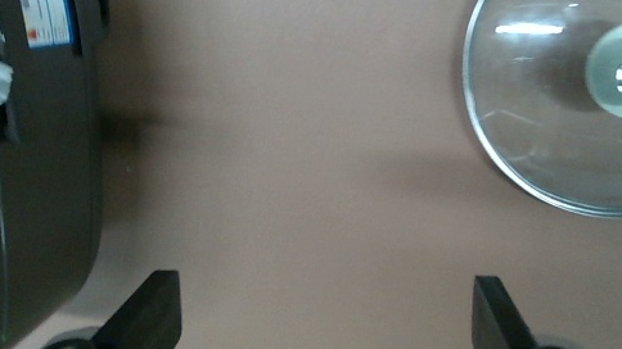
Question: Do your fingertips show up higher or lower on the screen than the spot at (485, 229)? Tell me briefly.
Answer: The fingertips are lower in the 2D image.

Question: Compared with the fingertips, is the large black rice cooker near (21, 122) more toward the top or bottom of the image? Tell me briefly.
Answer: The large black rice cooker near (21, 122) is nearer the top of the image than the fingertips.

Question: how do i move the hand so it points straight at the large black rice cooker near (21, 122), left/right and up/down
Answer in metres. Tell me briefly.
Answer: Go 0.197m to the left and 0.045m up.

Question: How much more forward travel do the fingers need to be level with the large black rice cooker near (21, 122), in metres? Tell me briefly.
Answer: 0.143m.

